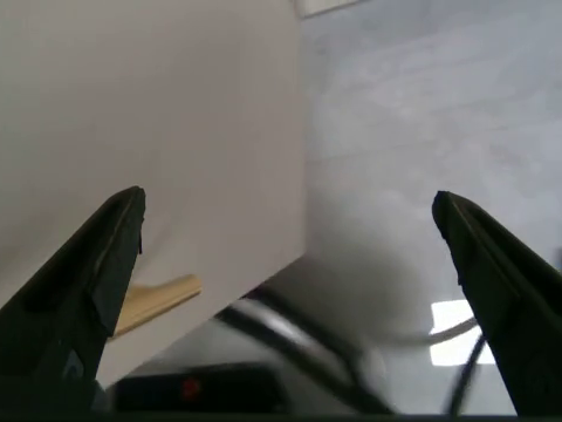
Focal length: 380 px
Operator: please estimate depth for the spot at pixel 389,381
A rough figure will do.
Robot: about 29 in
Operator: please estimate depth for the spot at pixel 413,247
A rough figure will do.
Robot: about 27 in
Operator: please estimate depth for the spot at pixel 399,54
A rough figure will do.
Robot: about 27 in
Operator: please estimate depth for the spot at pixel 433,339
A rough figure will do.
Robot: about 28 in
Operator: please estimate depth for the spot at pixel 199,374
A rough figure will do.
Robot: about 21 in
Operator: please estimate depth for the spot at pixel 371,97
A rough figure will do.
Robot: about 28 in
